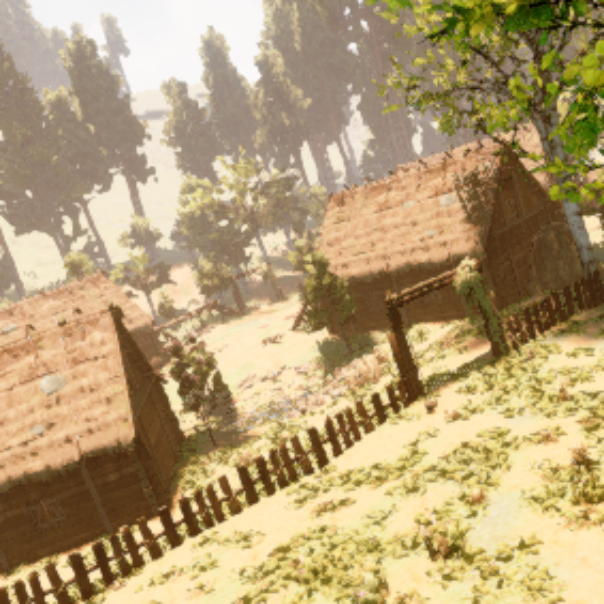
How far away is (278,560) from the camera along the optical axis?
15.5 meters

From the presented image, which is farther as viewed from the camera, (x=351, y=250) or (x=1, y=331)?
(x=1, y=331)

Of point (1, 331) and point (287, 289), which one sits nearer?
point (1, 331)

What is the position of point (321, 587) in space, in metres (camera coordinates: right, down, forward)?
(0.41, 5.68, 13.41)

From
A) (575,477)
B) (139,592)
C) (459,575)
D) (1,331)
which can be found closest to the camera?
(459,575)

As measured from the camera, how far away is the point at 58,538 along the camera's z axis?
26219 mm

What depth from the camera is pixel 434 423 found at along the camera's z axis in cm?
2026

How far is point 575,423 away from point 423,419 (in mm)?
5231

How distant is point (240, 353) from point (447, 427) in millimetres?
27862

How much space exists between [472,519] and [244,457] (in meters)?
13.8

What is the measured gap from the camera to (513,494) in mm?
14345

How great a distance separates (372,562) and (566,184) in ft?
30.6

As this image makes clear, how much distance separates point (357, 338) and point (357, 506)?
22.8m

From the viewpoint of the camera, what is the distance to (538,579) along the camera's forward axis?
36.1 ft

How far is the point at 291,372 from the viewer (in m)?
40.1

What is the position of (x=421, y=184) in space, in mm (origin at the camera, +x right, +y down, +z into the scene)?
(6752, -6492, 37900)

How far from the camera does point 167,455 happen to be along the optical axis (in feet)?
101

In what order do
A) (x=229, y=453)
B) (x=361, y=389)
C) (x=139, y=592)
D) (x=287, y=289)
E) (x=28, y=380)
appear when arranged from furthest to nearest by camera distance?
1. (x=287, y=289)
2. (x=361, y=389)
3. (x=229, y=453)
4. (x=28, y=380)
5. (x=139, y=592)

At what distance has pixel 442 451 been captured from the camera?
1796 centimetres

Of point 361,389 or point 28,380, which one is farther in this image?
point 361,389

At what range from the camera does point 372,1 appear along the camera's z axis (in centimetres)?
573

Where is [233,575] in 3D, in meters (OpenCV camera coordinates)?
(-1.54, 6.33, 15.73)

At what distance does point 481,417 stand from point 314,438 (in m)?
5.08
